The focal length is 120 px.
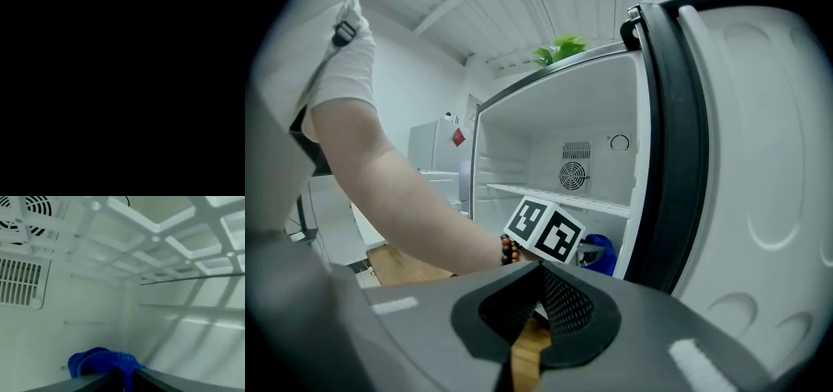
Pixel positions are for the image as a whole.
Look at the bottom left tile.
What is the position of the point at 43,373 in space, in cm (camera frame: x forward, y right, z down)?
(11.7, -10.0, 9.8)

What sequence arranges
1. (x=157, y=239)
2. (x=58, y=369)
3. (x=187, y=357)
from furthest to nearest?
1. (x=58, y=369)
2. (x=187, y=357)
3. (x=157, y=239)

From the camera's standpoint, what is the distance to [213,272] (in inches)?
3.60

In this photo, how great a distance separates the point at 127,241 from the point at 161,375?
0.591ft

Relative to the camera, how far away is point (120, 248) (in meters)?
0.082

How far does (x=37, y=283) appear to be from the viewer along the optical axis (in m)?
0.126

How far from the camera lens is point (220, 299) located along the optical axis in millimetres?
85

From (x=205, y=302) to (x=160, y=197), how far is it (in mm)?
181

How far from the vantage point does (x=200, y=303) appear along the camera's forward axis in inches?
3.92

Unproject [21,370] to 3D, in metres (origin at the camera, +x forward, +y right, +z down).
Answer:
(0.103, -0.123, 0.087)

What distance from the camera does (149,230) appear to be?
57 millimetres

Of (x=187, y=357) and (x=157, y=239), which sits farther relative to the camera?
(x=187, y=357)

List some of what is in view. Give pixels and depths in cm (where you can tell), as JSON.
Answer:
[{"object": "slotted grille", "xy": [6, 279]}, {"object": "blue cloth", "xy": [103, 363], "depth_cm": 9.6}, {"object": "round fan vent", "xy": [39, 205]}]

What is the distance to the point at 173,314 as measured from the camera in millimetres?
121

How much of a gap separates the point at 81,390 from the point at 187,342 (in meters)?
0.098

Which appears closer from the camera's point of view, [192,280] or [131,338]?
[192,280]

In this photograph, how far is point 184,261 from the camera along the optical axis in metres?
0.082

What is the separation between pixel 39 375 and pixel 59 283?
4.70 inches
